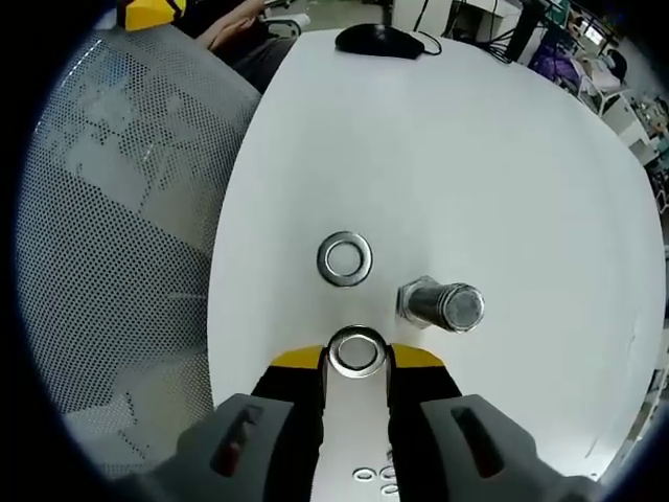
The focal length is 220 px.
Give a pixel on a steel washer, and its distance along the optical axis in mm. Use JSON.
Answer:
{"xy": [355, 351], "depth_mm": 131}

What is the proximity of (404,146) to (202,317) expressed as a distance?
0.231 m

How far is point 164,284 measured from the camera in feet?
0.433

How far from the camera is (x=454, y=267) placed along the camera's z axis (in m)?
0.140

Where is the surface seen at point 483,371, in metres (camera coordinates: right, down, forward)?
(0.098, 0.091, 0.123)

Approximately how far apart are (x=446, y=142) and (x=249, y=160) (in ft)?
0.564

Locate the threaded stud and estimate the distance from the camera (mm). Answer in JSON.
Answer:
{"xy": [442, 305], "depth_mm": 74}

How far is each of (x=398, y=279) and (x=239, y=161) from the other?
16.6cm

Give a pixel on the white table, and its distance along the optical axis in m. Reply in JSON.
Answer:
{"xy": [470, 157], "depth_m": 0.157}

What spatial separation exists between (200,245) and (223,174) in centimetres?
7.2

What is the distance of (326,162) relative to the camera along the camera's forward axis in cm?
16.2

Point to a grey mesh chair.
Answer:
(115,209)

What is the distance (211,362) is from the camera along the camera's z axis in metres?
0.135

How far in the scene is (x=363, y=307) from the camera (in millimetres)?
139

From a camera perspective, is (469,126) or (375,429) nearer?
(375,429)

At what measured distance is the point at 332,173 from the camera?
0.160 metres

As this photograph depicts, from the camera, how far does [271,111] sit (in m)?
0.180

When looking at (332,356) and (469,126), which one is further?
(469,126)

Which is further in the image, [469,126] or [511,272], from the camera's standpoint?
[469,126]

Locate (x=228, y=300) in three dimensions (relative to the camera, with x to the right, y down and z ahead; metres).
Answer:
(-0.092, 0.039, 0.145)

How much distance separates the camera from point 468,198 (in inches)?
5.88
